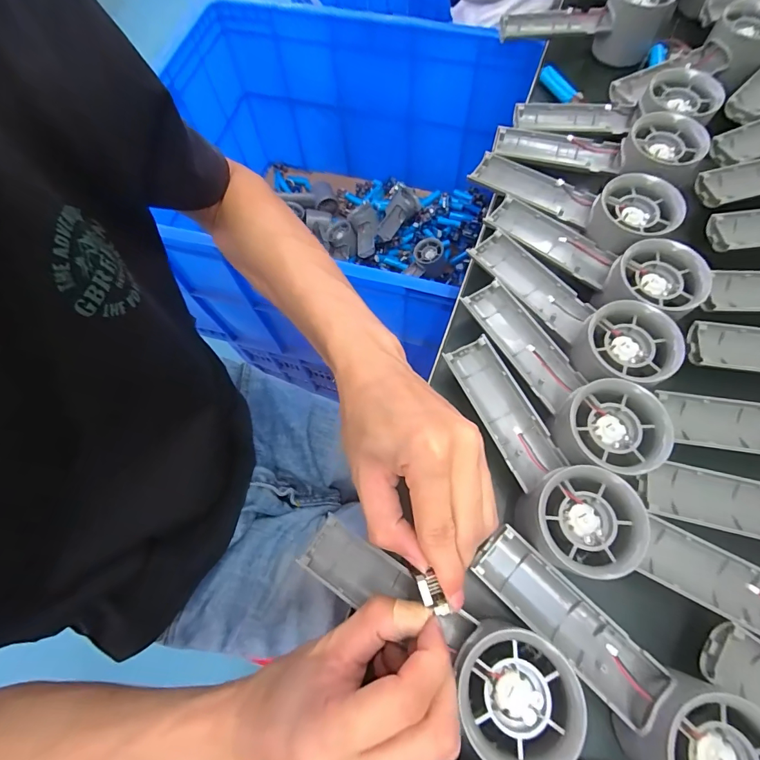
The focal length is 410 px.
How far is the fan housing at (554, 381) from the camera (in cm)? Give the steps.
Endpoints: (461, 300), (671, 452)
True size ~ 17.4 cm
Apparent size = sqrt((671 - 461)**2 + (452 - 300)**2) = 259 px
Distance = focal length * true size / apparent size = 410 * 17.4 / 259 = 27.5 cm
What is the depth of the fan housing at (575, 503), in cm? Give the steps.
Endpoints: (444, 358), (642, 561)
True size ~ 18.4 cm
Apparent size = sqrt((642 - 444)**2 + (561 - 358)**2) = 284 px
Distance = focal length * true size / apparent size = 410 * 18.4 / 284 = 26.6 cm
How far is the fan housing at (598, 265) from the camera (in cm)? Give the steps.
Endpoints: (485, 220), (712, 280)
True size ~ 17.7 cm
Apparent size = sqrt((712 - 485)**2 + (280 - 220)**2) = 235 px
Distance = focal length * true size / apparent size = 410 * 17.7 / 235 = 30.9 cm
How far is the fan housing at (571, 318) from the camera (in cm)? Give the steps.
Endpoints: (470, 253), (684, 357)
True size ~ 17.0 cm
Apparent size = sqrt((684 - 470)**2 + (357 - 253)**2) = 238 px
Distance = focal length * true size / apparent size = 410 * 17.0 / 238 = 29.3 cm
